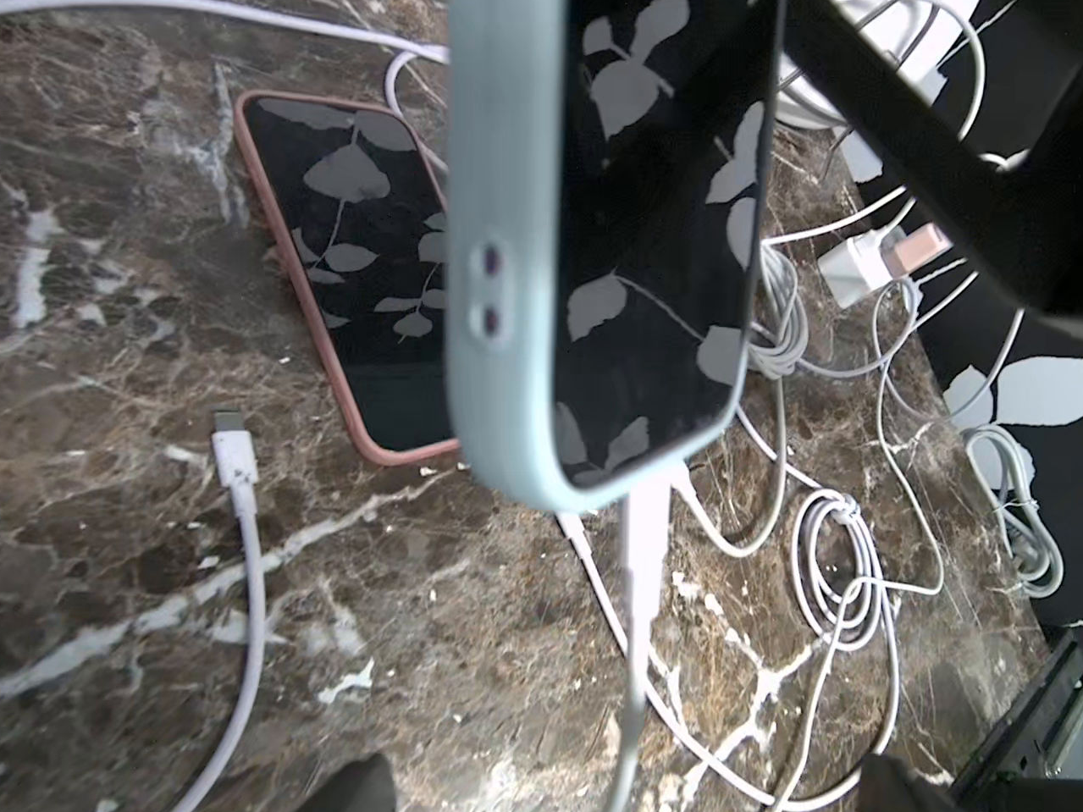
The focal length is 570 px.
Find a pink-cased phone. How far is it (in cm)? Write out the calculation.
Pixel: (352, 275)
Opposite edges: (315, 96), (443, 453)
Apparent size = √((443 − 315)² + (453 − 96)²) = 379 px
Physical size ≈ 15.9 cm
Distance = focal length × physical size ÷ apparent size = 570 × 15.9 ÷ 379 = 23.9 cm
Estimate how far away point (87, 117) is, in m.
0.19
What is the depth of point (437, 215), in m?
0.26
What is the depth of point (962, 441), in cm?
60.0
